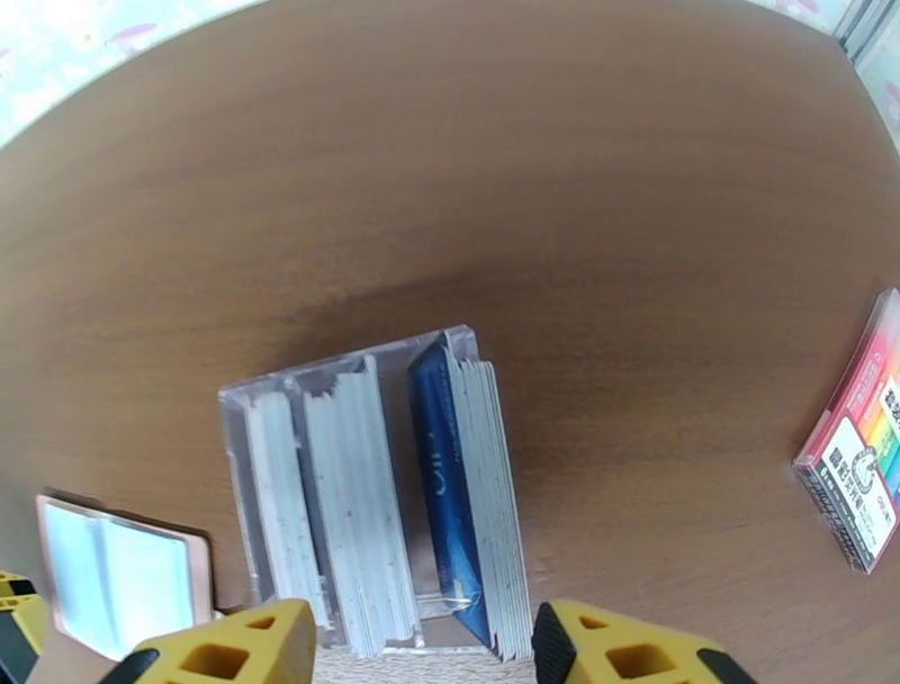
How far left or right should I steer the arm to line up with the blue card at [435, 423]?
0.5 centimetres to the left

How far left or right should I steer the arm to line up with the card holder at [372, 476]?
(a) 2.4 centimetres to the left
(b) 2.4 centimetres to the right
a

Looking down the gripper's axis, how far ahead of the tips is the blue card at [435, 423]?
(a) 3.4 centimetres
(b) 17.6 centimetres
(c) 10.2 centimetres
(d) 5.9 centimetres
d

